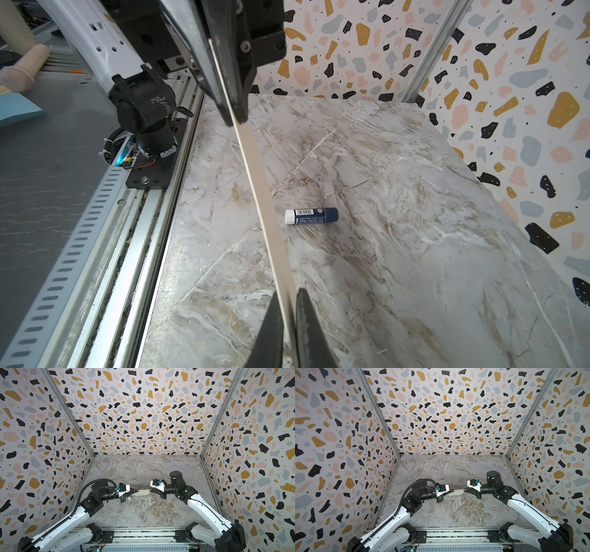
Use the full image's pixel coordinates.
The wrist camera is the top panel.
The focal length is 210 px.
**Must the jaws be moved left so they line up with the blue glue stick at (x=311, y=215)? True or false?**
false

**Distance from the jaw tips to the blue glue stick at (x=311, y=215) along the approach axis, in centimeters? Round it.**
24

